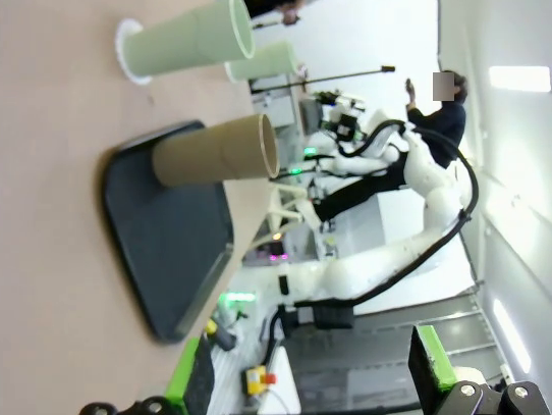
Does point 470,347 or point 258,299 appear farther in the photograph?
point 470,347

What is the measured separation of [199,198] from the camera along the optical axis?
0.612 metres

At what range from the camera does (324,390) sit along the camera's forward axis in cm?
345.8

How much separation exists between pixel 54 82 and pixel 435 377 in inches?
15.12

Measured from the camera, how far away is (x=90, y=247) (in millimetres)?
347

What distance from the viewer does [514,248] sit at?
2795 millimetres

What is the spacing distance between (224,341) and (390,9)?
3.069 metres

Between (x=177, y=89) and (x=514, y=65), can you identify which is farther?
(x=514, y=65)

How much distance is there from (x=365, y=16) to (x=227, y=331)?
115.50 inches

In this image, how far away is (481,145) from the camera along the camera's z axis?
3.172 meters

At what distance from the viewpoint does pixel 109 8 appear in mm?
400

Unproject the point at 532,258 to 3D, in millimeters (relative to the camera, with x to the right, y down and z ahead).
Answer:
(2093, 413, 2519)

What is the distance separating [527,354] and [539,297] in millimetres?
615

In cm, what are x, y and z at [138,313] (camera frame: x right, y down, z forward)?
(-16.4, 12.5, 41.0)

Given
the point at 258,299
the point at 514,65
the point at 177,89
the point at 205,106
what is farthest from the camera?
the point at 514,65

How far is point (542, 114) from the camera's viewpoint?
2093mm

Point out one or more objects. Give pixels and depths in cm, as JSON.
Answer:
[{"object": "tan cup", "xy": [214, 150], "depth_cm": 45.7}]

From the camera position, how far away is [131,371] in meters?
0.372
